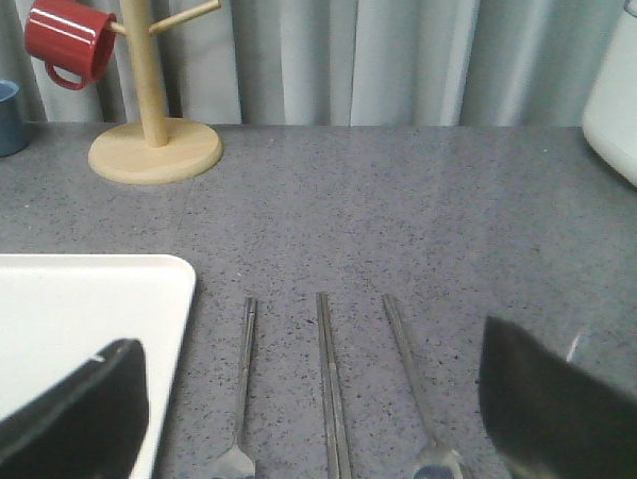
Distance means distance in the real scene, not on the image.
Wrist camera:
est. distance the point at (303, 455) to the point at (413, 265): 20.3 cm
the point at (87, 217) depth estimate: 50.4 cm
Euclidean the point at (87, 217)–the point at (210, 400): 25.4 cm
camera-nearest of the point at (366, 339) and the point at (303, 455): the point at (303, 455)
